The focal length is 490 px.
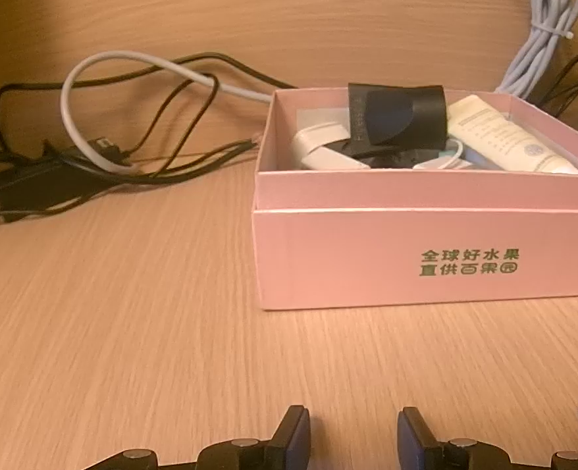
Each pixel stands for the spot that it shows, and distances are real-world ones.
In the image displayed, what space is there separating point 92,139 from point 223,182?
0.16 m

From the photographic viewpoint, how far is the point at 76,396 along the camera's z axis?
0.19 metres

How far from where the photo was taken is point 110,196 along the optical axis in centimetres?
39.2

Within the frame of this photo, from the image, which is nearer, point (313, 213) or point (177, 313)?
point (313, 213)

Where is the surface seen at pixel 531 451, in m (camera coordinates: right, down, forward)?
(0.086, 0.076, 0.148)

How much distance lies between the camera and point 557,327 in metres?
0.21

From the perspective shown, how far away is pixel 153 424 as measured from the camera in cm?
17.5

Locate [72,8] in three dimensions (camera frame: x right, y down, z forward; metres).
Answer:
(-0.204, -0.215, 0.391)

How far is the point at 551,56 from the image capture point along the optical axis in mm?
375

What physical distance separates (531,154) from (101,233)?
290mm

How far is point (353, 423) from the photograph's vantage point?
0.556ft

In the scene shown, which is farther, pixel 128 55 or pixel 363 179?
pixel 128 55

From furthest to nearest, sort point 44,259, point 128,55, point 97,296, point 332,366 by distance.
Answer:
point 128,55 > point 44,259 > point 97,296 > point 332,366

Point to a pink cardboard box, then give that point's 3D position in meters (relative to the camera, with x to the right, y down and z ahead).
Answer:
(449,259), at (0.074, 0.010, 0.219)

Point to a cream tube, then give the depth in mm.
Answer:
(508,143), 290 mm

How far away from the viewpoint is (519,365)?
18.9cm

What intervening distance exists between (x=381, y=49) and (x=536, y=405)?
1.147 ft

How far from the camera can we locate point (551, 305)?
0.740 feet

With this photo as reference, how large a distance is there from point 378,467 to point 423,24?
1.279 feet
